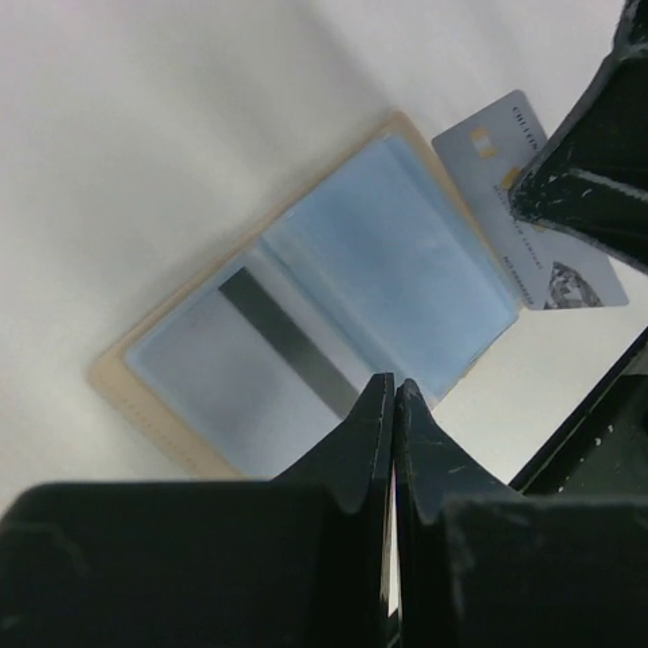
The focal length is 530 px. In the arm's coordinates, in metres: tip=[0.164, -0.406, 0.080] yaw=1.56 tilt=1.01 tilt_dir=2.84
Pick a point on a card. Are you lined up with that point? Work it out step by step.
Card: at (558, 270)
Where the gripper would land, going straight down: (330, 385)
Error right in the picture ≈ 0.079 m
Error up in the picture ≈ 0.044 m
Picture right, in the arm's axes = (cos(yaw), sin(yaw)) = (cos(1.56), sin(1.56)) = (0.011, 1.000)
Picture up, in the arm's axes = (-sin(yaw), cos(yaw)) = (-1.000, 0.011)
Move = error right × picture right + error up × picture up = 0.079 × (0.011, 1.000) + 0.044 × (-1.000, 0.011) = (-0.043, 0.079) m
New position = tip + move = (0.164, -0.406) + (-0.043, 0.079) = (0.121, -0.327) m
Length of the move = √((-0.043)² + 0.079²) = 0.090 m
Lined up (within 0.02 m)? 0.090 ≥ 0.02, so no
